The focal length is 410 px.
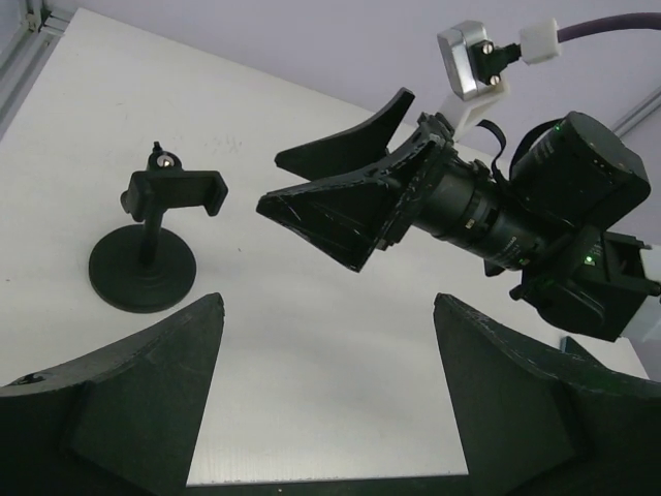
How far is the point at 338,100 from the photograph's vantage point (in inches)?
32.94

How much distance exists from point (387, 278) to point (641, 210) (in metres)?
0.678

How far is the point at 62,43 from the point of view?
1.981ft

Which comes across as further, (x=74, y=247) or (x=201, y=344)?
(x=74, y=247)

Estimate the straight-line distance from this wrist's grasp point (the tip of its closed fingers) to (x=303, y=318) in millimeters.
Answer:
372

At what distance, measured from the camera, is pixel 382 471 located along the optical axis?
451 mm

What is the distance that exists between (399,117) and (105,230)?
1.178ft

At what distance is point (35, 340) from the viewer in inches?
14.90

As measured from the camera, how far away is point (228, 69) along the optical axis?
29.04 inches

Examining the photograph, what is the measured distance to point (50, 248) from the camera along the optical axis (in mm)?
431

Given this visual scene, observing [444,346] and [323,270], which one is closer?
[444,346]

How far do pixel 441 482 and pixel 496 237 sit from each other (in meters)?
0.344

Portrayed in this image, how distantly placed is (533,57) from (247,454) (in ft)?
1.339

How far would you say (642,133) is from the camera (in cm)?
92.9

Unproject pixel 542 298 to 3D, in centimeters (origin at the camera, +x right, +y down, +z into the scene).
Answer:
(15.1, 3.1, 28.9)

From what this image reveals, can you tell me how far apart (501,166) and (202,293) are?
801 mm

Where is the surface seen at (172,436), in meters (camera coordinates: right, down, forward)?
(-0.041, 0.046, 0.102)

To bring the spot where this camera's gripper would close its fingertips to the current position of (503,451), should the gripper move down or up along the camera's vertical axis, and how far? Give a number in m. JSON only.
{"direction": "down", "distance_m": 0.026}

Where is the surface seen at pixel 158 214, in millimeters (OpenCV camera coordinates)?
(-163, -38, 377)

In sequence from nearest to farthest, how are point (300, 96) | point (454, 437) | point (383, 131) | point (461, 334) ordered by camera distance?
point (461, 334)
point (383, 131)
point (454, 437)
point (300, 96)

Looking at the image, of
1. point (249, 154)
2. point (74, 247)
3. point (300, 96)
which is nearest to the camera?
point (74, 247)

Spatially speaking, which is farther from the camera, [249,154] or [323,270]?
[249,154]

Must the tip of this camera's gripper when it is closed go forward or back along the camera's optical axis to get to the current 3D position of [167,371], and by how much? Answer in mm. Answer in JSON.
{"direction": "back", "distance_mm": 50}

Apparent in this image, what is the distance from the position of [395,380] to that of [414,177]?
356 mm

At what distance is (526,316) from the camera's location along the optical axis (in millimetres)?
704

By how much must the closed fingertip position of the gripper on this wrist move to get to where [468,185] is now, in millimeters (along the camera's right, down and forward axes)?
(91, -63, 118)

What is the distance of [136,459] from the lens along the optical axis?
84 millimetres
